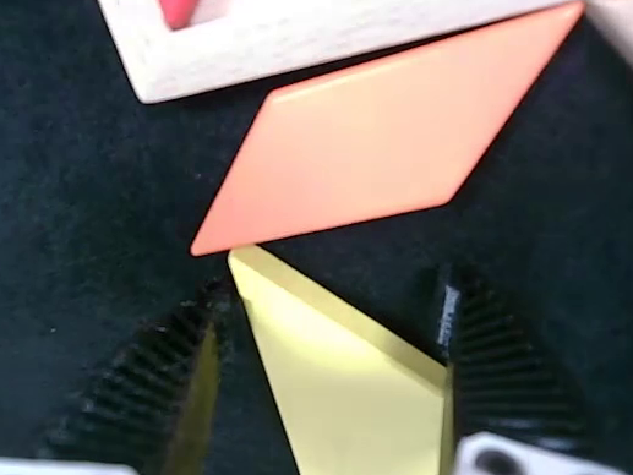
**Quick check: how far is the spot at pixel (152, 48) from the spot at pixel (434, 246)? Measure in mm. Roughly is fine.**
65

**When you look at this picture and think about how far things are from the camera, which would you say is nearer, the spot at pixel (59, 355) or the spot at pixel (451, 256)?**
spot at pixel (451, 256)

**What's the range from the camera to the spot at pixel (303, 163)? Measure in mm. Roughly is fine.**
102

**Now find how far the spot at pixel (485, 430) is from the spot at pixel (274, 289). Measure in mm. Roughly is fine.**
50

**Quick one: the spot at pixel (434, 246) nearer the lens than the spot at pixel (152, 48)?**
No

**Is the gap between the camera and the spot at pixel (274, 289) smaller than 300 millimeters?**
Yes

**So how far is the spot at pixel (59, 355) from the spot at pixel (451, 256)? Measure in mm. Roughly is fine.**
98

